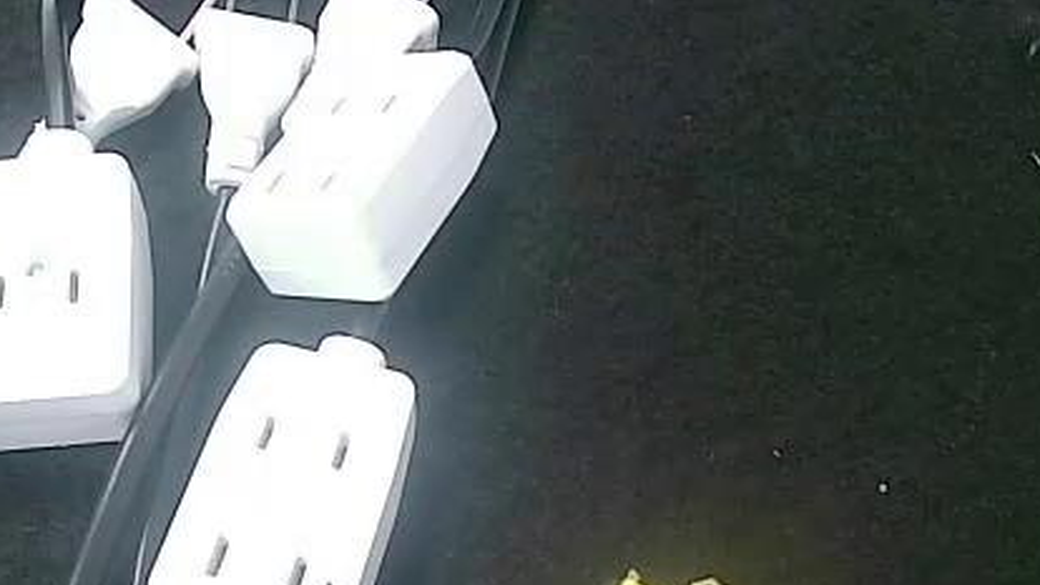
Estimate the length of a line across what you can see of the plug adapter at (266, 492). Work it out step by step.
Real span ≈ 3.0 cm
Endpoints: (197, 470), (391, 532)
Span in the image = √((391 - 197)² + (532 - 470)²) = 204 px
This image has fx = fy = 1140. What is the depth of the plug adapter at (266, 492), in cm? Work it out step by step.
Depth = focal length × real span / span in the image = 1140 × 3.0 / 204 = 16.8 cm
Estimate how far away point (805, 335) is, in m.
0.21
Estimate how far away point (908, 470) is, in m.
0.20
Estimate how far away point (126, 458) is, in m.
0.19
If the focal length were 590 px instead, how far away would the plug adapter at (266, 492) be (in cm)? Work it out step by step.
Depth = focal length × real span / span in the image = 590 × 3.0 / 204 = 8.7 cm
